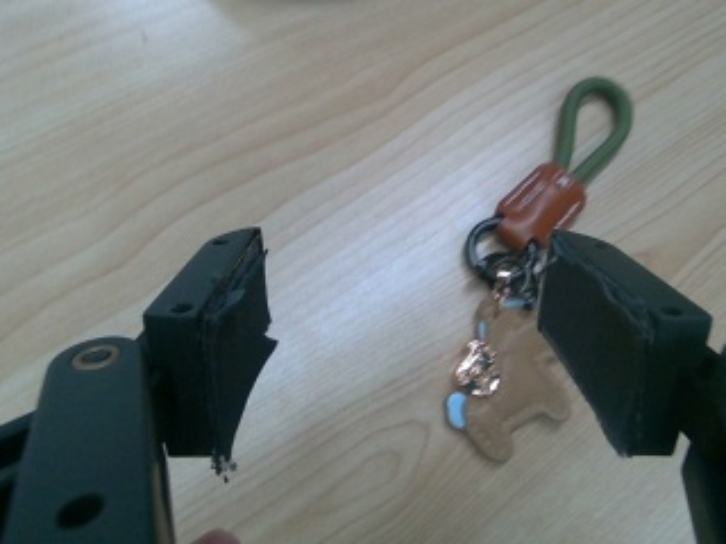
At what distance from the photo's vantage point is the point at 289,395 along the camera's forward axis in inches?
6.66

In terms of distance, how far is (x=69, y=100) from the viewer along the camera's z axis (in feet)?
0.698

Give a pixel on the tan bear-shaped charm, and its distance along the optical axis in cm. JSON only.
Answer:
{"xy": [500, 393], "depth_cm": 16.9}

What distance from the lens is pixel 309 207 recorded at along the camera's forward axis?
198 mm

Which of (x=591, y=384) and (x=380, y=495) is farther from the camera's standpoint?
(x=380, y=495)

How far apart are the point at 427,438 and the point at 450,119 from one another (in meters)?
0.137

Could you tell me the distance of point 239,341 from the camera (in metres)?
0.088

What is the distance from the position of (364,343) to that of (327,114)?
0.340 ft

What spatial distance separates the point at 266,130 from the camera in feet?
0.695

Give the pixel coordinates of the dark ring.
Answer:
(484, 243)

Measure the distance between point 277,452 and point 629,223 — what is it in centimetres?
16.6

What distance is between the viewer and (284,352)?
0.574 ft

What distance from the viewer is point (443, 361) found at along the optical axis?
0.579ft

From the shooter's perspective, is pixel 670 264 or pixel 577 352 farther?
pixel 670 264

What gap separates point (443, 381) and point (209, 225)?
0.107 meters

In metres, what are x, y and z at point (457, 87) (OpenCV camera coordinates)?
(0.044, -0.085, 0.226)

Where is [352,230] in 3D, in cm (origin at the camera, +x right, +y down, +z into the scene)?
(-0.4, -1.7, 19.5)

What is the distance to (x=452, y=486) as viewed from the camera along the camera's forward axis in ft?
0.527

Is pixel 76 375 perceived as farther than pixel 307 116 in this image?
No

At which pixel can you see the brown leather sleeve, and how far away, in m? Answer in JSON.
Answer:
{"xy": [541, 205], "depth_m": 0.191}
